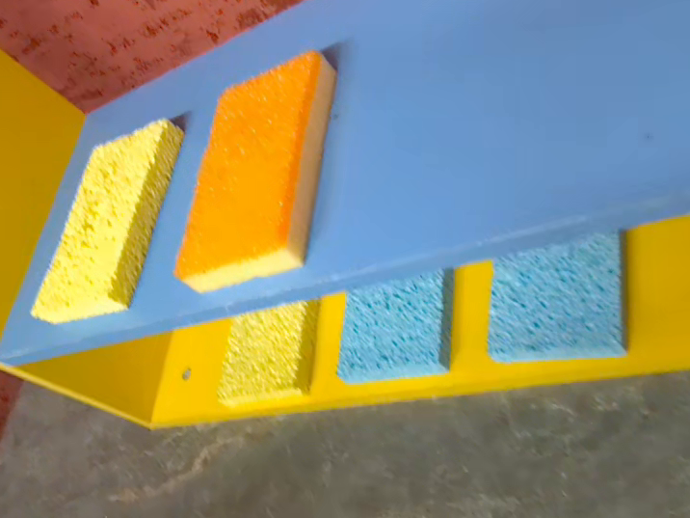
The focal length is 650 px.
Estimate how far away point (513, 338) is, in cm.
36.4
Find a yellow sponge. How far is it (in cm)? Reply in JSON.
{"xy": [92, 276], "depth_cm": 37.8}
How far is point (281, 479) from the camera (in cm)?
44.6
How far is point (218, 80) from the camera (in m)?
0.431
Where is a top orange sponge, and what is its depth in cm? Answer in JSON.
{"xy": [259, 171], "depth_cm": 31.9}
